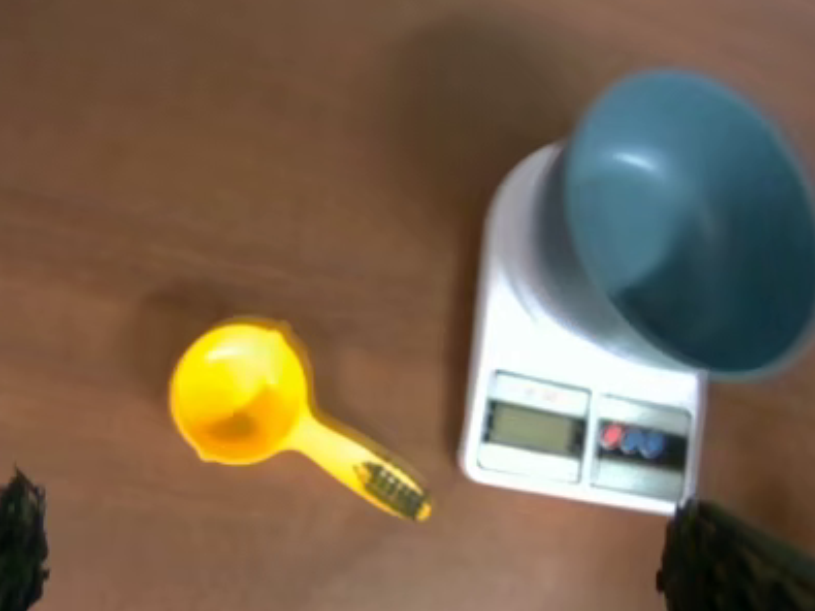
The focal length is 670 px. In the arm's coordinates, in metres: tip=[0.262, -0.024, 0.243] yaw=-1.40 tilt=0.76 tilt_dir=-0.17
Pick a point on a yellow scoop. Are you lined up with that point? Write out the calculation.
Yellow scoop: at (238, 395)
Going straight down, the gripper lands at: (208, 484)
Offset right in the picture ≈ 0.010 m
Offset up in the picture ≈ 0.043 m
Picture right, in the arm's axes = (cos(yaw), sin(yaw)) = (cos(-1.40), sin(-1.40)) = (0.170, -0.985)
Picture up, in the arm's axes = (-sin(yaw), cos(yaw)) = (0.985, 0.170)
Move = offset right * picture right + offset up * picture up = 0.010 * (0.170, -0.985) + 0.043 * (0.985, 0.170) = (0.044, -0.003) m
Target = tip + move = (0.262, -0.024) + (0.044, -0.003) = (0.306, -0.027) m
Distance to move = sqrt(0.044^2 + (-0.003)^2) = 0.044 m
Lined up (within 0.02 m)? 0.044 >= 0.02, so no
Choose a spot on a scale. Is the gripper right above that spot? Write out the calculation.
Scale: at (582, 415)
Going straight down, the gripper lands at: (208, 484)
Offset right in the picture ≈ 0.209 m
Offset up in the picture ≈ 0.038 m
Picture right, in the arm's axes = (cos(yaw), sin(yaw)) = (cos(-1.40), sin(-1.40)) = (0.170, -0.985)
Picture up, in the arm's axes = (-sin(yaw), cos(yaw)) = (0.985, 0.170)
Move = offset right * picture right + offset up * picture up = 0.209 * (0.170, -0.985) + 0.038 * (0.985, 0.170) = (0.073, -0.199) m
Target = tip + move = (0.262, -0.024) + (0.073, -0.199) = (0.335, -0.223) m
Distance to move = sqrt(0.073^2 + (-0.199)^2) = 0.212 m
Lined up (within 0.02 m)? 0.212 >= 0.02, so no
